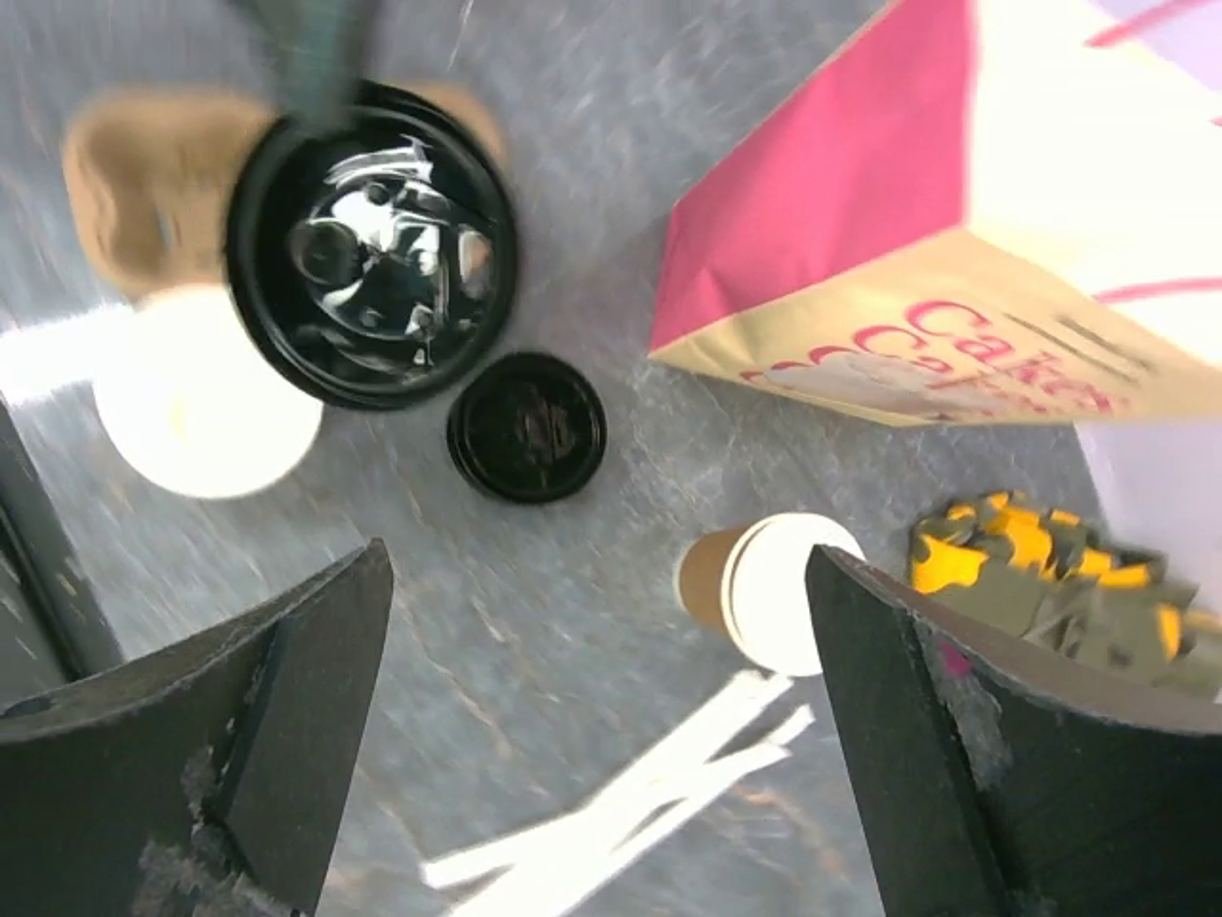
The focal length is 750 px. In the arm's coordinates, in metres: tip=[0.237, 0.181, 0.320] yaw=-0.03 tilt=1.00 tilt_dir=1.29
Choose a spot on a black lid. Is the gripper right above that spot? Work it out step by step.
Black lid: pixel (527, 425)
Spot straight below the gripper: (406, 537)
Error right in the image ≈ 0.065 m
Error up in the image ≈ 0.066 m
Image right, in the arm's axes = (cos(yaw), sin(yaw)) = (cos(-0.03), sin(-0.03)) = (1.000, -0.030)
Image up, in the arm's axes = (-sin(yaw), cos(yaw)) = (0.030, 1.000)
Move = error right * image right + error up * image up = 0.065 * (1.000, -0.030) + 0.066 * (0.030, 1.000) = (0.067, 0.064) m
Goal = tip + move = (0.237, 0.181) + (0.067, 0.064) = (0.304, 0.245) m
Length of the move = sqrt(0.067^2 + 0.064^2) = 0.093 m
Lined up (within 0.02 m)? 0.093 >= 0.02, so no
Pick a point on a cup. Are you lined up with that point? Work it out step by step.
Cup: pixel (739, 581)
Spot straight below the gripper: (406, 537)
Error right in the image ≈ 0.160 m
Error up in the image ≈ -0.023 m
Image right, in the arm's axes = (cos(yaw), sin(yaw)) = (cos(-0.03), sin(-0.03)) = (1.000, -0.030)
Image up, in the arm's axes = (-sin(yaw), cos(yaw)) = (0.030, 1.000)
Move = error right * image right + error up * image up = 0.160 * (1.000, -0.030) + (-0.023) * (0.030, 1.000) = (0.159, -0.028) m
Goal = tip + move = (0.237, 0.181) + (0.159, -0.028) = (0.396, 0.153) m
Length of the move = sqrt(0.159^2 + (-0.028)^2) = 0.161 m
Lined up (within 0.02 m)? 0.161 >= 0.02, so no
